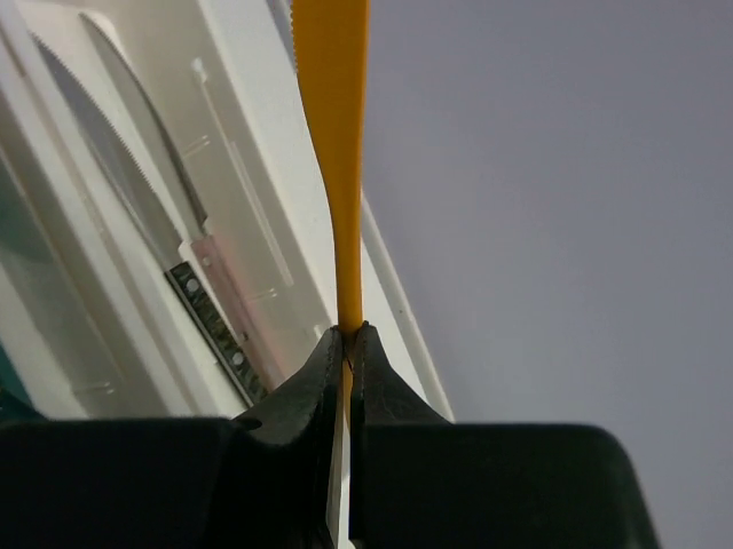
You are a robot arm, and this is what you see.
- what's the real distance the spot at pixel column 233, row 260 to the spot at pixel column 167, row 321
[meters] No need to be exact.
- 0.09m
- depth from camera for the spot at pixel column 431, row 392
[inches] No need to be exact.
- It's roughly 18in from the lens.
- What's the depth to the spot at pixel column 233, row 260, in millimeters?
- About 248mm.
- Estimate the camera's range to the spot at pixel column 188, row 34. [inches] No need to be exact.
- I'd say 8in.
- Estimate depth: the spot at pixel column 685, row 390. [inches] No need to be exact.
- Roughly 14in from the viewpoint.
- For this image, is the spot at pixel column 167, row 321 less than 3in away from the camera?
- No.
